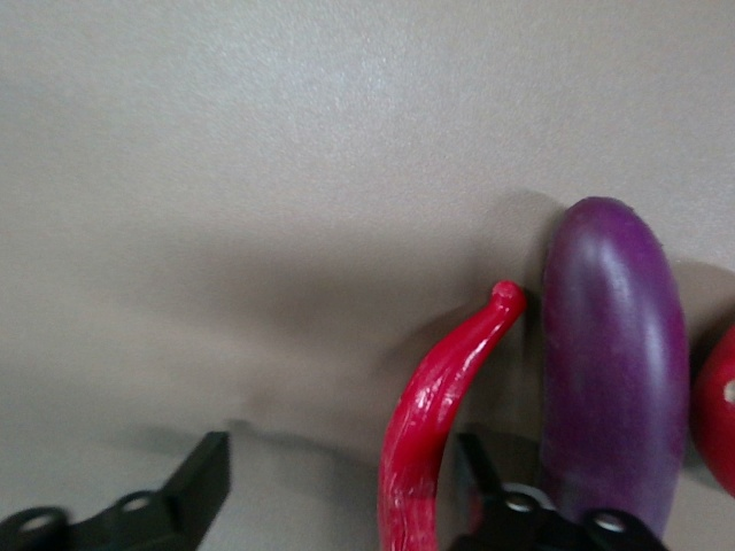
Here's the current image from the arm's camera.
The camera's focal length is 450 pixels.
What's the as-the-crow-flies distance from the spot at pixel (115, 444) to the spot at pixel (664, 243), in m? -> 0.205 meters
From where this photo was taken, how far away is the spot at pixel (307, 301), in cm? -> 15.1 centimeters
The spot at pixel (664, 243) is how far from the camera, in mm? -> 149 millimeters
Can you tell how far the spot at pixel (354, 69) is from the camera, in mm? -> 136 millimeters
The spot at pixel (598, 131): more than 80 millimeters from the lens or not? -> Yes
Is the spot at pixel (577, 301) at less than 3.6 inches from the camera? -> No
